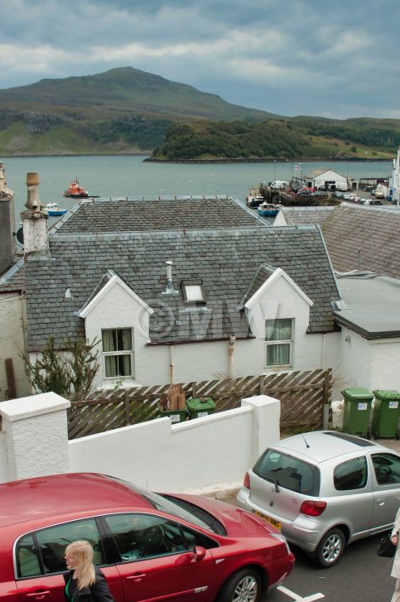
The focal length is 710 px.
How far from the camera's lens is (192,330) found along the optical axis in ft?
57.1

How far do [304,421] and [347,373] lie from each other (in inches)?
116

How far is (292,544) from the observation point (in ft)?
31.0

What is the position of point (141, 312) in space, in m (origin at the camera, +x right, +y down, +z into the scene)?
(-1.42, 0.28, 17.11)

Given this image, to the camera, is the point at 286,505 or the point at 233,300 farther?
the point at 233,300

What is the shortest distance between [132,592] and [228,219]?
2005 cm

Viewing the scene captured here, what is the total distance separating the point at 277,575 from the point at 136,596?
6.34 feet

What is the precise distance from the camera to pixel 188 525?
7660 millimetres

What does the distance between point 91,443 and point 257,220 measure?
16.8 metres

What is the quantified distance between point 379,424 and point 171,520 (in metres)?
8.22

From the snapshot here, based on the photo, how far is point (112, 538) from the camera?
7124 millimetres

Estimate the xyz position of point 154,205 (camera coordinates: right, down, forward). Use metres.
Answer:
(-1.66, -3.47, 26.03)

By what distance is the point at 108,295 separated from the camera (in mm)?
16795

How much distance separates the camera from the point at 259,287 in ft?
58.3

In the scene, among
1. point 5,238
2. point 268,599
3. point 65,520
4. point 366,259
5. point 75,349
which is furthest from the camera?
point 366,259

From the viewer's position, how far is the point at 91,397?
1400 cm

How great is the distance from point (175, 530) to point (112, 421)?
5821 mm

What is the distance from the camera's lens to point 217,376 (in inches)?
690

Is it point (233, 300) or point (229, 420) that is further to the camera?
point (233, 300)

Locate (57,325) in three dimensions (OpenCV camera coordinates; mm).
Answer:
(-3347, 587, 16692)

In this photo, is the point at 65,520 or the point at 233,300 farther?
the point at 233,300

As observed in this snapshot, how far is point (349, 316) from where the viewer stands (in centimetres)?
1754

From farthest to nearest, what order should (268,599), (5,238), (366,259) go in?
(366,259) > (5,238) > (268,599)
